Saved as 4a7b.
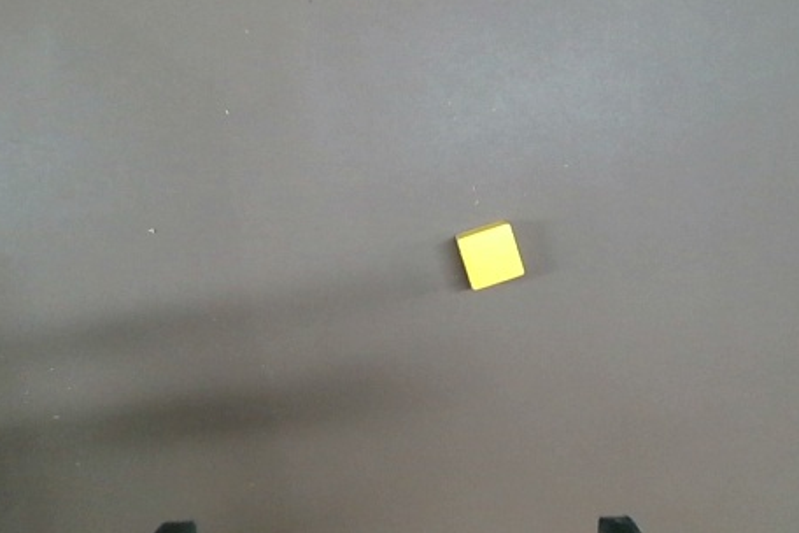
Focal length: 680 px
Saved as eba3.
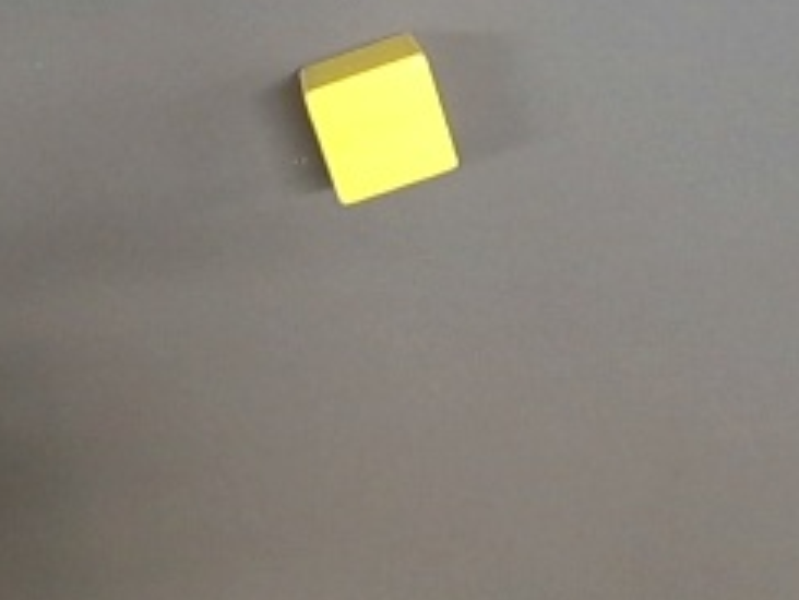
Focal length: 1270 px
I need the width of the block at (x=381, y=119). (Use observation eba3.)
The real width of the block at (x=381, y=119) is roughly 52 mm.
